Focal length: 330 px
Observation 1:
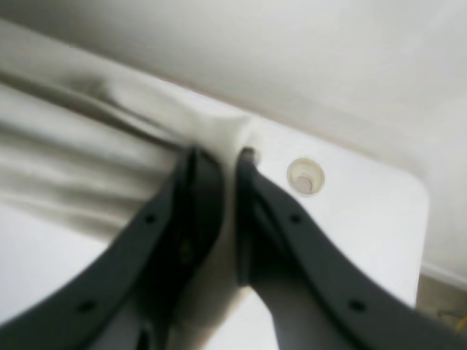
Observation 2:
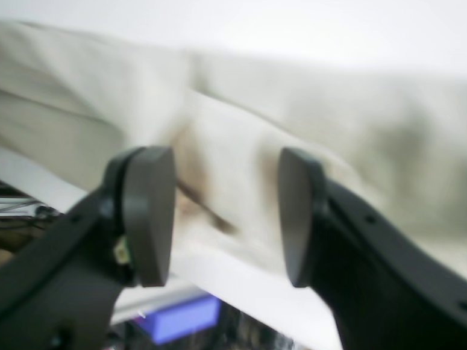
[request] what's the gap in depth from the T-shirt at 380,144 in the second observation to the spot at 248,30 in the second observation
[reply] 5.8 centimeters.
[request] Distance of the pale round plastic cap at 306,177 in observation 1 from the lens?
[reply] 58.3 centimeters.
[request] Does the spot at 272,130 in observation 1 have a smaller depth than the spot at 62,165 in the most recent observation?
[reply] No.
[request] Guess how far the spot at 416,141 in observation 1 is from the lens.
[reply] 63.5 centimeters.
